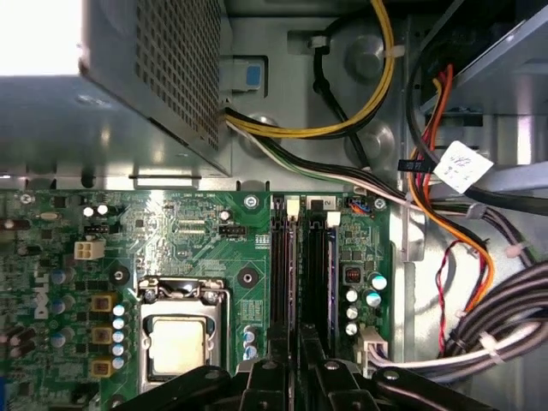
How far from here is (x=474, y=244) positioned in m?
0.173

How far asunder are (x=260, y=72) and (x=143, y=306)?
153 mm

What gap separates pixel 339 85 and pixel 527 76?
9.3cm

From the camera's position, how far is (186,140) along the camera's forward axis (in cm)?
11.2

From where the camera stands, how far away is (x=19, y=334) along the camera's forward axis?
191 mm

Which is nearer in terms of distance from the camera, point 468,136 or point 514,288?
point 514,288

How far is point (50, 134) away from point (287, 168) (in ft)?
0.421

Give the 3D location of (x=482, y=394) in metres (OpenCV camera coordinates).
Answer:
(0.127, 0.112, 0.203)

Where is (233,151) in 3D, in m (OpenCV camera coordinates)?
(-0.023, -0.034, 0.205)

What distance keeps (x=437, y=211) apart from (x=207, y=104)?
0.124 meters

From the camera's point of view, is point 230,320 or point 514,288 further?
point 230,320

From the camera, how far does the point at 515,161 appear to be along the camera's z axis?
196mm

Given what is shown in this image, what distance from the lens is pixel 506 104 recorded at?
0.581 ft

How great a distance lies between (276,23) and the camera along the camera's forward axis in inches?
8.13

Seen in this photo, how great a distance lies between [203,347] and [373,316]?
96mm

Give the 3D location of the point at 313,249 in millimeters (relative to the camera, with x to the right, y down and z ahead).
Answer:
(22, 22, 183)

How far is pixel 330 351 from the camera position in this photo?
17.6 cm

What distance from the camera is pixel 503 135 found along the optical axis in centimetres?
19.6

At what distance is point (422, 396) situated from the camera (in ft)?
0.297
